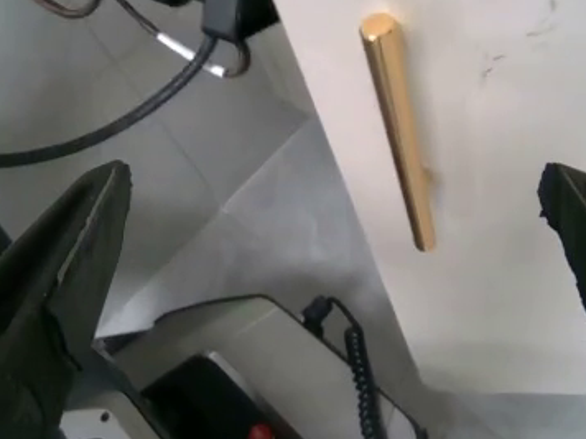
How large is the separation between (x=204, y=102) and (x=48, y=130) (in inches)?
10.04

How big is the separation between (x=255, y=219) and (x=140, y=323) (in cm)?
28.3

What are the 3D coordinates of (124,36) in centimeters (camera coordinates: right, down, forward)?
(-23.7, -25.7, 74.5)

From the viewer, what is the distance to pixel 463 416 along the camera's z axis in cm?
74.5

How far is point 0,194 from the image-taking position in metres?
0.758

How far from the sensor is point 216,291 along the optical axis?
973 millimetres

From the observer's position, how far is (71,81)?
73.1 centimetres

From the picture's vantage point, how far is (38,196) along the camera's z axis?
80.0cm

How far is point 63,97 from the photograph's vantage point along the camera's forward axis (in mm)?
738

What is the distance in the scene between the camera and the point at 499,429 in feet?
2.371

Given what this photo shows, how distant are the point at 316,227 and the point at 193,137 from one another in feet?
0.878

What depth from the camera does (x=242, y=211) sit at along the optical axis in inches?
40.88

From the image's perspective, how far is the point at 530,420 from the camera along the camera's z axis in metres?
0.716

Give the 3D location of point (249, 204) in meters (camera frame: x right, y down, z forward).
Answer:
(-0.084, -0.029, 1.038)

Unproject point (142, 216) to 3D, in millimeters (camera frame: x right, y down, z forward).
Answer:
(-264, -7, 948)
